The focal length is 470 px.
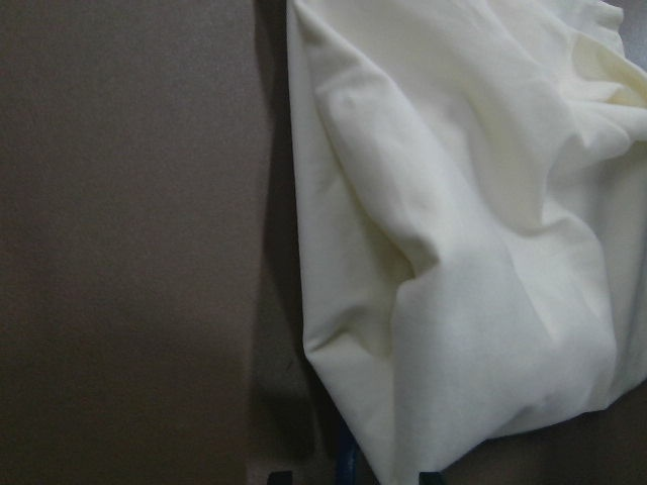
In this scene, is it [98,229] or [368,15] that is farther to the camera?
[368,15]

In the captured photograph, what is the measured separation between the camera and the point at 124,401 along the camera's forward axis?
0.135 metres

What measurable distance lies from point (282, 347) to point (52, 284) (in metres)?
0.076

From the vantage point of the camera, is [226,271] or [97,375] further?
[226,271]

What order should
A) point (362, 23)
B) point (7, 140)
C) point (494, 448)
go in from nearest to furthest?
point (7, 140), point (362, 23), point (494, 448)

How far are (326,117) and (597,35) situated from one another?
0.254m

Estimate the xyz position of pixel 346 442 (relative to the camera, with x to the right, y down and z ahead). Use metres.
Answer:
(0.008, 0.074, 0.177)

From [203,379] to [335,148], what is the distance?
88mm

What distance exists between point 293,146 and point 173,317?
2.84 inches

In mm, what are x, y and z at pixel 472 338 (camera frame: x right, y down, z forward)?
(47, 30, 149)

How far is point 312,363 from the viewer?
163mm

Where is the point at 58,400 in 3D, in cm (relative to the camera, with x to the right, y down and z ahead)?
(-7.1, 4.2, 12.5)

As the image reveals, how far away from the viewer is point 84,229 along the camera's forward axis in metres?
0.132

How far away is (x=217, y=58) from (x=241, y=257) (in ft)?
0.223

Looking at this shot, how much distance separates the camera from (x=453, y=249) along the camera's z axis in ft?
0.451

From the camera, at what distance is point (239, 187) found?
0.528 ft

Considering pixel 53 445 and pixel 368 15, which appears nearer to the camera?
pixel 53 445

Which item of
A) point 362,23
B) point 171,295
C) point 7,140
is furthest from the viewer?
point 362,23

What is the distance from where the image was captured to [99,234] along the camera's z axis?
134mm

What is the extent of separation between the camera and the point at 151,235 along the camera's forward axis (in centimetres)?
14.3

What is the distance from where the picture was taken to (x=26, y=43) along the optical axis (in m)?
0.126

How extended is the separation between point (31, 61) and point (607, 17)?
34.9cm

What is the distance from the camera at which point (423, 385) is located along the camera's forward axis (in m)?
0.143
